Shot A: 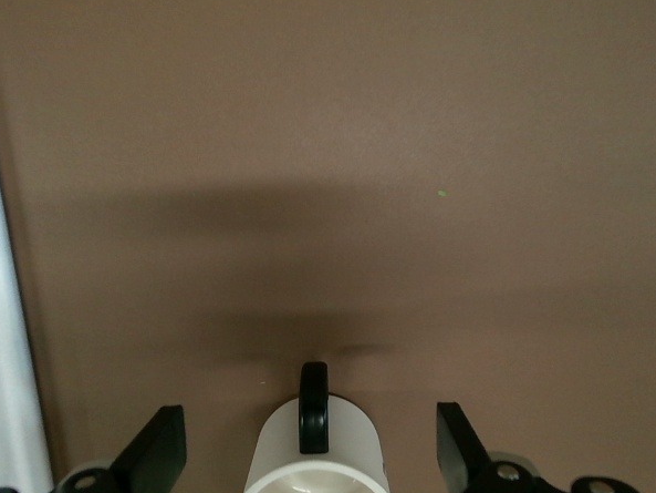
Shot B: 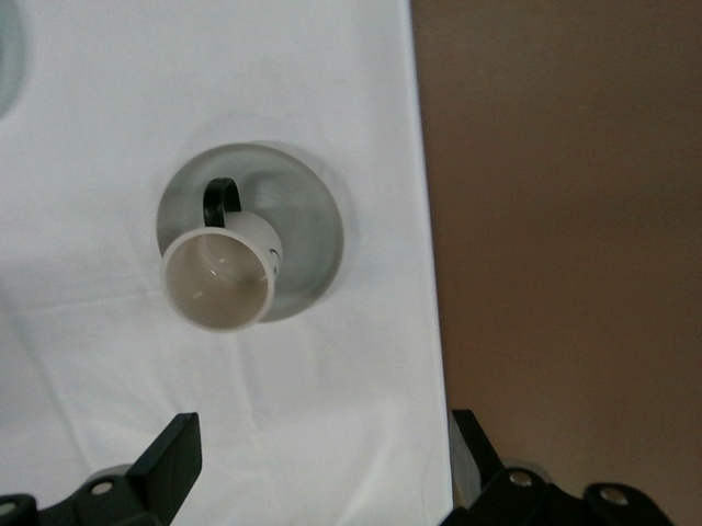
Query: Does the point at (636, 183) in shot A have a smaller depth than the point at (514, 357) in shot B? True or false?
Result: true
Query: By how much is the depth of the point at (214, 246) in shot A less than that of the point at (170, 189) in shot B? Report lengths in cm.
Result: 12.3 centimetres
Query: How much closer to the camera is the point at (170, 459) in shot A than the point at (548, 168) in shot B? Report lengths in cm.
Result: 27.5 centimetres
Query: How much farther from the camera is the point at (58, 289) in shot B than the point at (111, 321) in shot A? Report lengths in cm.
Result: 15.9 centimetres
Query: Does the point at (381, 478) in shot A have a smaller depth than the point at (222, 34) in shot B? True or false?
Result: true
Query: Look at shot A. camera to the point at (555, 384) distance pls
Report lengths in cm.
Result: 29.4 centimetres
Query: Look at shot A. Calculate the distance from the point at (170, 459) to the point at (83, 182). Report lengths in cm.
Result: 20.8 centimetres
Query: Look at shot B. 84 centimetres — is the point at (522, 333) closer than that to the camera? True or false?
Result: true
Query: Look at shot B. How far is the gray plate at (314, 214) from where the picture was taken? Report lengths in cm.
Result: 42.2 centimetres
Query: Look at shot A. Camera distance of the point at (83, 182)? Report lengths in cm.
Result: 27.8 centimetres
